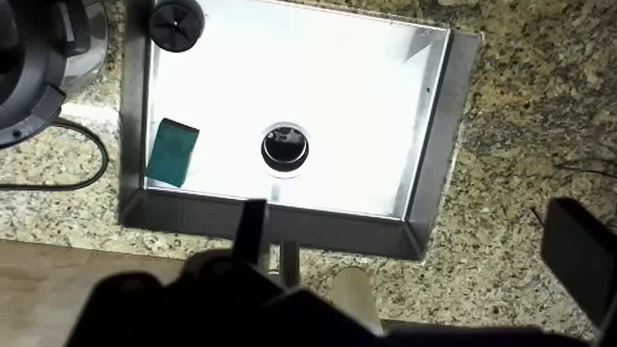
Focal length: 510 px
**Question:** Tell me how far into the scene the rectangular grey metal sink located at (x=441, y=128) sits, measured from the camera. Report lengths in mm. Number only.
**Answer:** 876

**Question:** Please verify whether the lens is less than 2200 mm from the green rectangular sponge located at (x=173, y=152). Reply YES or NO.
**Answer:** YES

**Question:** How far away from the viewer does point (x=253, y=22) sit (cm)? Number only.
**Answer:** 87.9

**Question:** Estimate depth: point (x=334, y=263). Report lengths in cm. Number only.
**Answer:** 89.0

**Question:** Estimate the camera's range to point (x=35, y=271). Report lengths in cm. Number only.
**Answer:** 79.2

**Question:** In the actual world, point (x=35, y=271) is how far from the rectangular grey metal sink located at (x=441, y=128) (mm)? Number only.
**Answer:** 694

